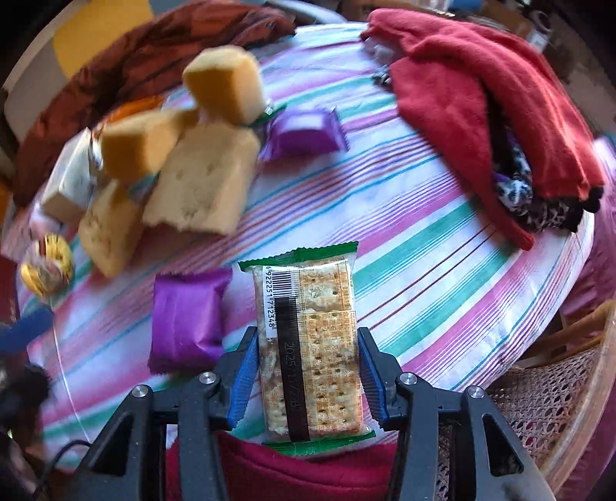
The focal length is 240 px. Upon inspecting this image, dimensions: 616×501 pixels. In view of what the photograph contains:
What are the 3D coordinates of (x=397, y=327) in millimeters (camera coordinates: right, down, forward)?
(56, 36, 138)

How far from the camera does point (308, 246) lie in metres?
0.152

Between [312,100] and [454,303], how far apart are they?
222 mm

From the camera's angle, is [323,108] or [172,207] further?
[323,108]

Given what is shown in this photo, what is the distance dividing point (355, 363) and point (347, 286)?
0.038 m

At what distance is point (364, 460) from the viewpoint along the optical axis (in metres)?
0.116

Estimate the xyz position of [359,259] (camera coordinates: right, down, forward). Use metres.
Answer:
(0.034, -0.007, 0.149)

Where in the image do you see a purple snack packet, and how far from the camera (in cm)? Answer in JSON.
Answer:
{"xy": [189, 316], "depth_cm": 12.6}

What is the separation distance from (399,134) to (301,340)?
189 mm

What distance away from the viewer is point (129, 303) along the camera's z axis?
148 millimetres

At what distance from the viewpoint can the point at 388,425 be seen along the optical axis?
2.46 inches

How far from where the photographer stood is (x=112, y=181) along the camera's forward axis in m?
0.140

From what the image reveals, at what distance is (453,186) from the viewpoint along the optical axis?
0.159 metres

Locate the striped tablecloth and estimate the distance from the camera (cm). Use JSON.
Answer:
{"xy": [424, 239], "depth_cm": 15.0}

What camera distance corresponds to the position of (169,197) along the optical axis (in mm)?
126

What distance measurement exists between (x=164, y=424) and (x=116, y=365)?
13.1cm

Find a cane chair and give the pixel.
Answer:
(547, 405)

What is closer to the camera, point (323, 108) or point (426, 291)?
point (426, 291)

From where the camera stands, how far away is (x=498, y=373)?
12.4cm

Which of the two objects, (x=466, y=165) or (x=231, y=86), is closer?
(x=231, y=86)
